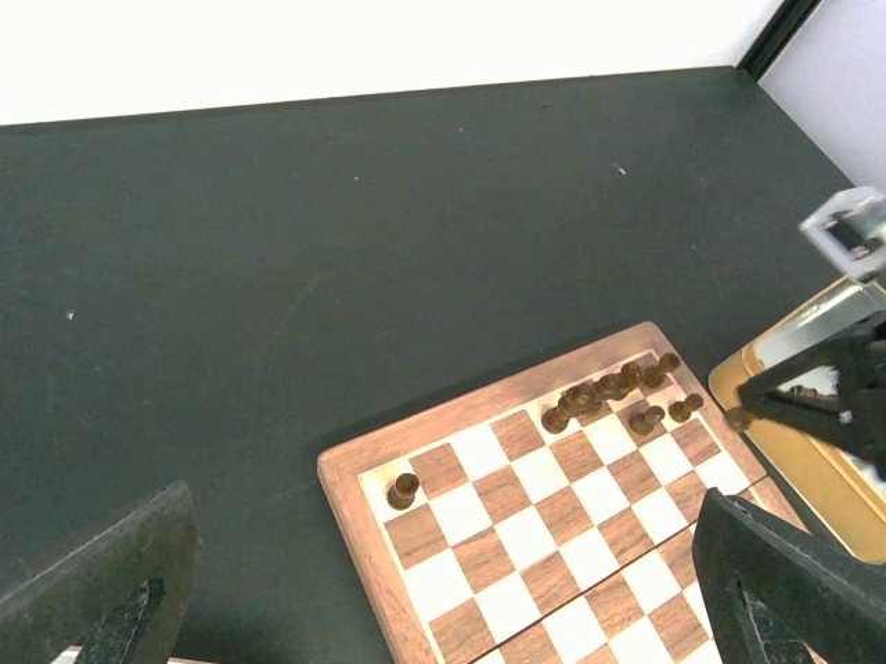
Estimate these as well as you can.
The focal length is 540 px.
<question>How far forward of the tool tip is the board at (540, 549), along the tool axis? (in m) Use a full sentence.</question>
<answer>The approach-axis offset between the TCP and the board at (540, 549) is 0.17 m.</answer>
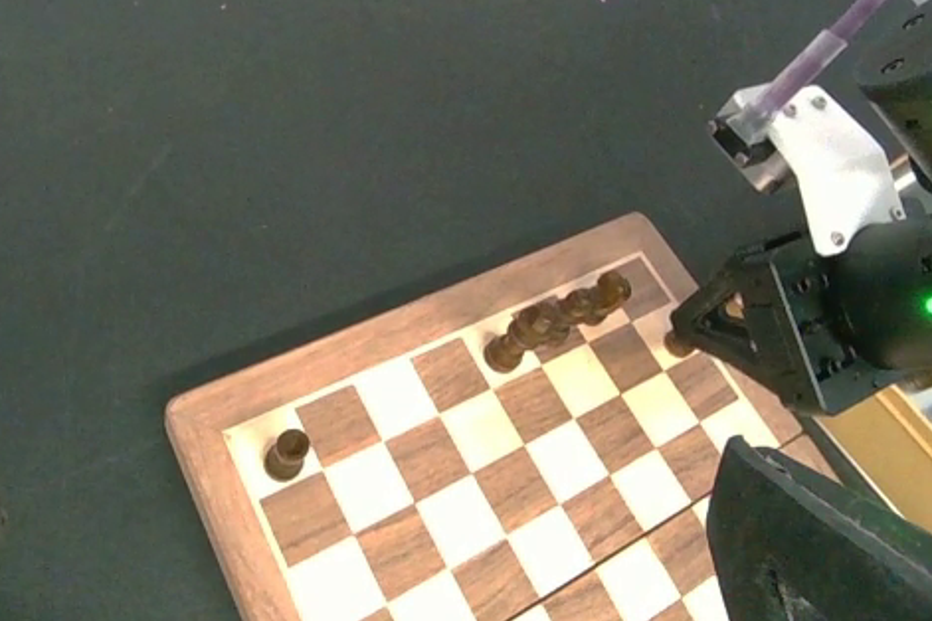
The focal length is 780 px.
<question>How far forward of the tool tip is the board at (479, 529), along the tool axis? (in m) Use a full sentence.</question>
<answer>The approach-axis offset between the TCP and the board at (479, 529) is 0.17 m.</answer>
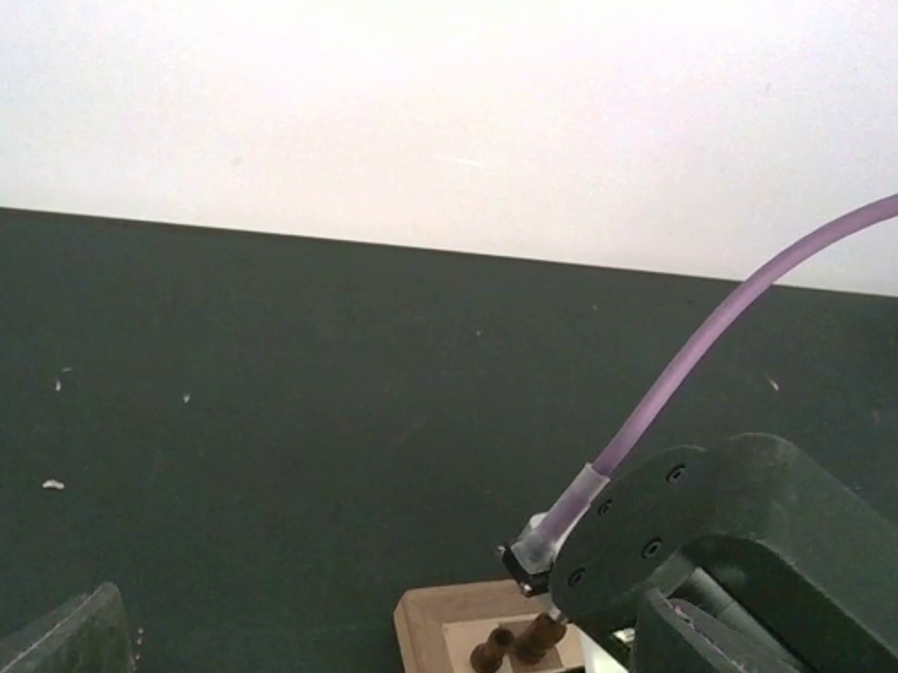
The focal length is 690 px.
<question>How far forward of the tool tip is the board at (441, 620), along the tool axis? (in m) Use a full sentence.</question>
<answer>The approach-axis offset between the TCP and the board at (441, 620) is 0.22 m.</answer>
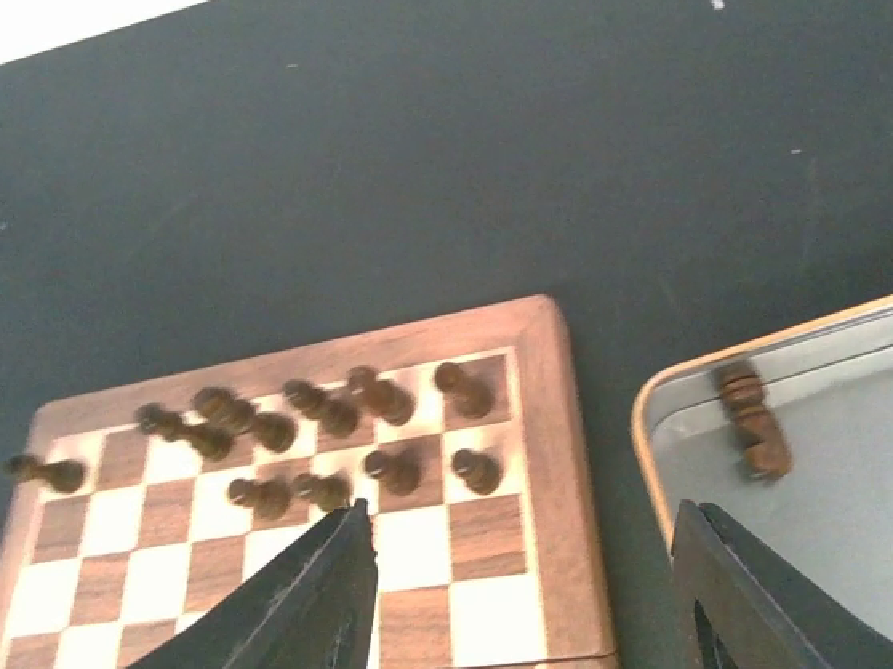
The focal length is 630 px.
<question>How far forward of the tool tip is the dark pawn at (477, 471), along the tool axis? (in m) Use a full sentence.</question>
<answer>The approach-axis offset between the TCP and the dark pawn at (477, 471) is 0.11 m.</answer>
